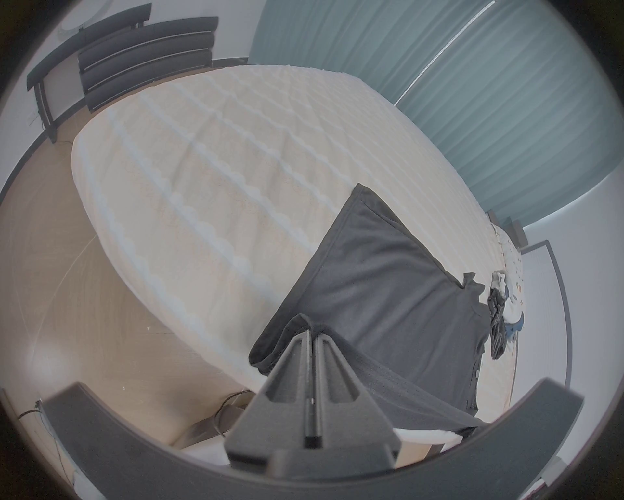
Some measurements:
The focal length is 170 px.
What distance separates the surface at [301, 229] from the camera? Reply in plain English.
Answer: The depth is 21.8 centimetres.
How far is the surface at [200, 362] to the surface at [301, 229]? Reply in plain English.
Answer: I'd say 56.7 centimetres.
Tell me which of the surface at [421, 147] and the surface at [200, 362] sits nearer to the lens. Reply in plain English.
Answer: The surface at [200, 362], I think.
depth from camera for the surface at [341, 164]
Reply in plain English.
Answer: Depth: 30.0 centimetres.
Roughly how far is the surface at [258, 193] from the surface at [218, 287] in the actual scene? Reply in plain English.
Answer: That's roughly 12.6 centimetres.
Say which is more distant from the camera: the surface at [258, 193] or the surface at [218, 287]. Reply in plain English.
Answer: It's the surface at [258, 193].
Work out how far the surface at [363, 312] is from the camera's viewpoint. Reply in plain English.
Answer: Estimated at 20.7 centimetres.
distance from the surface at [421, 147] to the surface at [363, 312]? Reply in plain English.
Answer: 83.8 centimetres
